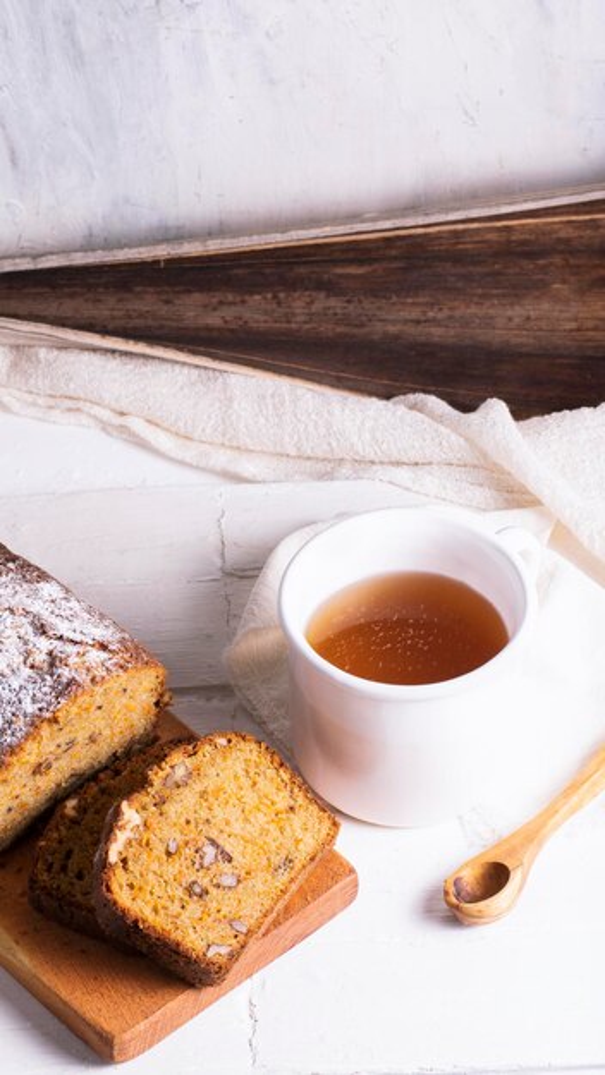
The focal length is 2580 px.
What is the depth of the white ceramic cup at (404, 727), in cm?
88.5
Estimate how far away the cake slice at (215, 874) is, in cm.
84.4
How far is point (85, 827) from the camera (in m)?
0.86
